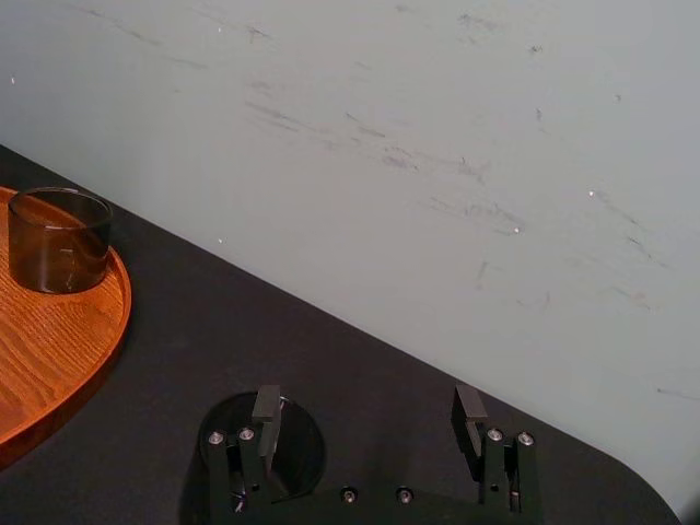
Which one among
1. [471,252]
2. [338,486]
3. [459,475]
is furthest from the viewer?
[471,252]

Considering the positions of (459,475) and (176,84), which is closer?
(459,475)

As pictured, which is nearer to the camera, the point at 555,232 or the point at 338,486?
the point at 338,486

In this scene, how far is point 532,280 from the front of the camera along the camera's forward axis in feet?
1.25

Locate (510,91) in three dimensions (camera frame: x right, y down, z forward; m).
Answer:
(0.125, -0.141, 0.339)

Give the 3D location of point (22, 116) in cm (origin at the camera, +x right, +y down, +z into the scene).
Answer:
(-37.9, -17.6, 49.1)

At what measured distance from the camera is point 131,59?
0.43 meters

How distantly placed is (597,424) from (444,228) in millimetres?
239

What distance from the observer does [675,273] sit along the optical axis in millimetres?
346

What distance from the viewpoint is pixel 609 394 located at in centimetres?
39.3

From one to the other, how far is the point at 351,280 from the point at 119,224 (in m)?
0.25

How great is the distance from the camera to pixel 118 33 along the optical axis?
421 millimetres

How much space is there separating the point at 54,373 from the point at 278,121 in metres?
0.27

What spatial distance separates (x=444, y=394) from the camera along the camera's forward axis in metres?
0.39

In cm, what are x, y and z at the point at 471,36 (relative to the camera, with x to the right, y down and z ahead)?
(9.3, -18.2, 33.4)

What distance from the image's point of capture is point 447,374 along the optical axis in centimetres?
42.2

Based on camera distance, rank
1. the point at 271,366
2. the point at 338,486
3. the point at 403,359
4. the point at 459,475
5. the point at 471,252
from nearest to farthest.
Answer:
the point at 338,486, the point at 459,475, the point at 271,366, the point at 471,252, the point at 403,359

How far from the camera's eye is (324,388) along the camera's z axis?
13.59 inches

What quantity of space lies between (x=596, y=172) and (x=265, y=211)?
0.30 m

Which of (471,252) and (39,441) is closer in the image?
(39,441)

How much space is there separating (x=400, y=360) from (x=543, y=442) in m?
0.14

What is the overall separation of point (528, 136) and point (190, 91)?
31.6cm

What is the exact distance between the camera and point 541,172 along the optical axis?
35.1 centimetres
